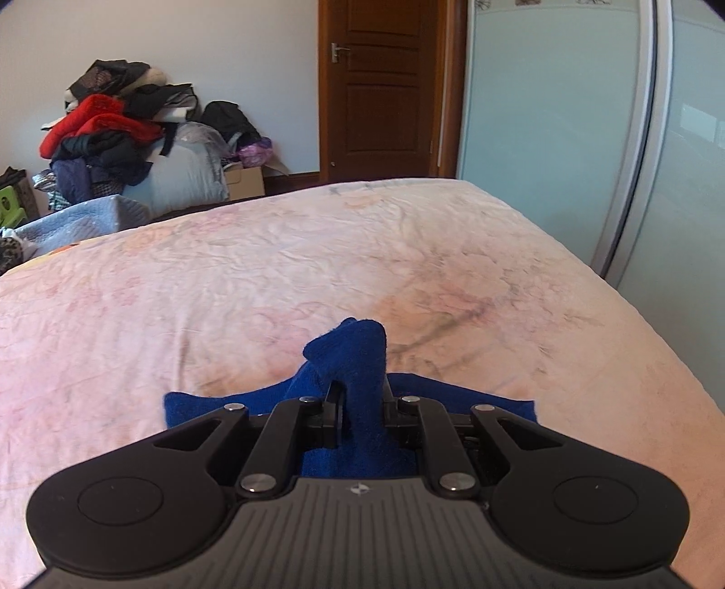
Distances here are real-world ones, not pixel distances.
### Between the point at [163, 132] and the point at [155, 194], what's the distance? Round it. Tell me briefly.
~0.4 m

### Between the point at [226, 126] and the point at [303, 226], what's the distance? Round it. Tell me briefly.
~1.6 m

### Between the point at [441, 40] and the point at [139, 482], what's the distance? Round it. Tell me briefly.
~2.6 m

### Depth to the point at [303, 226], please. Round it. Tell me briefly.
Estimated at 0.5 m.

